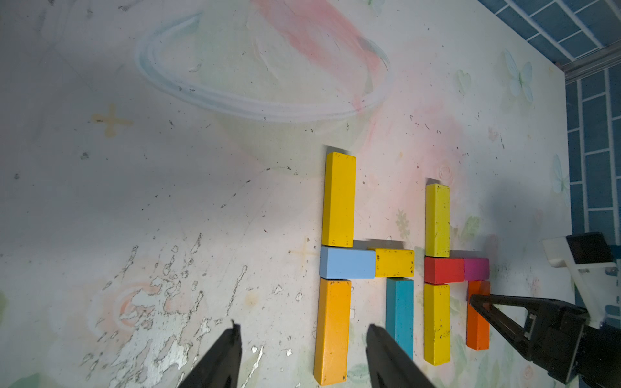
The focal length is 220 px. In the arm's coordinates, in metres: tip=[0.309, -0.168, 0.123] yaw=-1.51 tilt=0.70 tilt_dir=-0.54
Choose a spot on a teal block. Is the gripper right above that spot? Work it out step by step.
Teal block: at (400, 315)
Spot straight below the gripper: (251, 276)
Offset right in the picture ~ 0.163 m
Offset up in the picture ~ -0.053 m
Picture right, in the arm's axes = (cos(yaw), sin(yaw)) = (cos(-1.51), sin(-1.51)) = (0.061, -0.998)
Picture up, in the arm's axes = (-sin(yaw), cos(yaw)) = (0.998, 0.061)
Move = offset right * picture right + offset up * picture up = 0.163 * (0.061, -0.998) + (-0.053) * (0.998, 0.061) = (-0.043, -0.166) m
Goal = tip + move = (0.309, -0.168) + (-0.043, -0.166) = (0.266, -0.334) m
Length of the move = sqrt((-0.043)**2 + (-0.166)**2) = 0.171 m
Lined up (within 0.02 m)? 0.171 >= 0.02, so no
